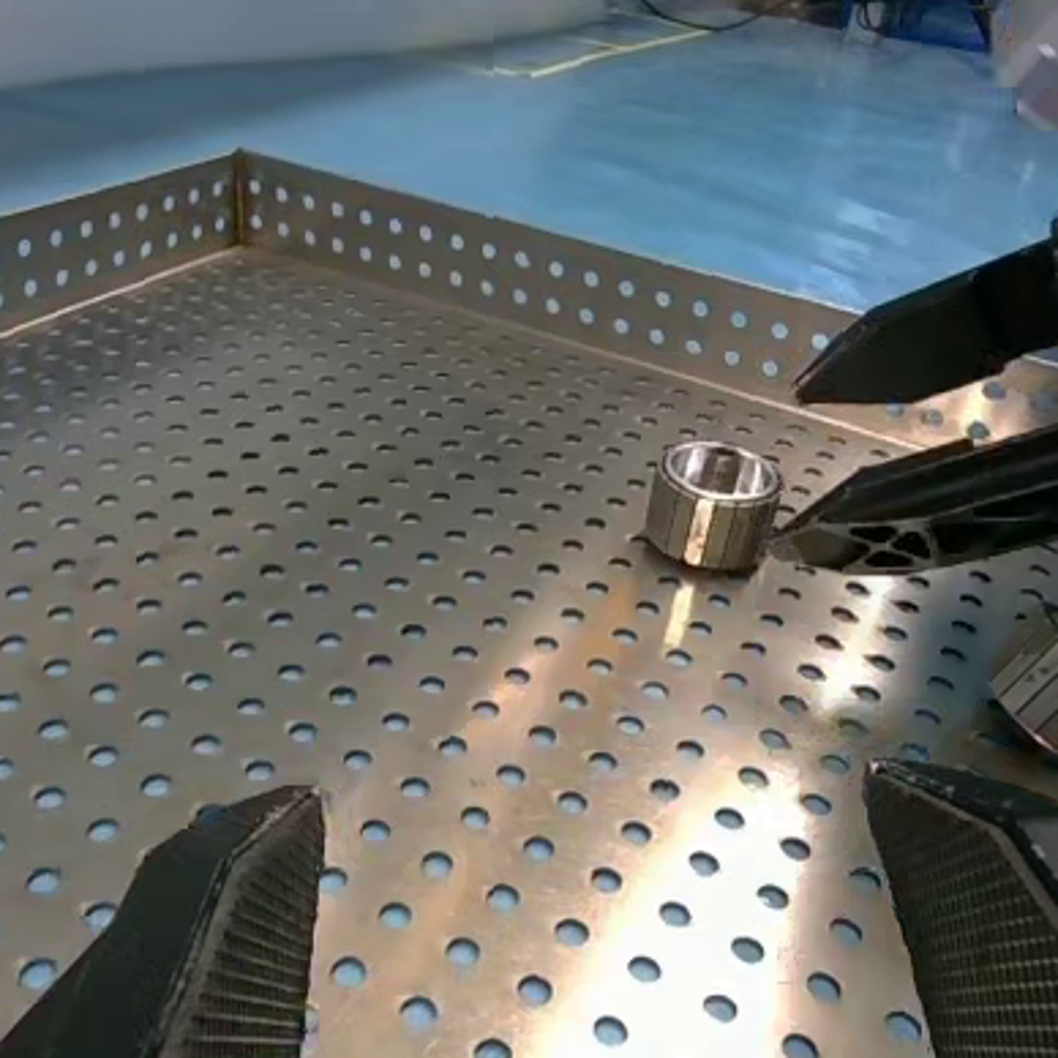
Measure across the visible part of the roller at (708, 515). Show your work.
Actual size ≈ 3.6 cm
Endpoints: (691, 568), (731, 446)
Size in pixels = √((731 − 691)² + (568 − 446)²) = 128 px
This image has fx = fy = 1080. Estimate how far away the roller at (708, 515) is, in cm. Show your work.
Distance = focal length × actual size / size in pixels = 1080 × 3.6 / 128 = 30.4 cm
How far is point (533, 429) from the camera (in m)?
0.359
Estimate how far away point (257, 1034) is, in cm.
8.2
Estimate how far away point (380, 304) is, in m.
0.426
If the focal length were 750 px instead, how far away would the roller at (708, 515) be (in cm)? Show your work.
Distance = focal length × actual size / size in pixels = 750 × 3.6 / 128 = 21.1 cm
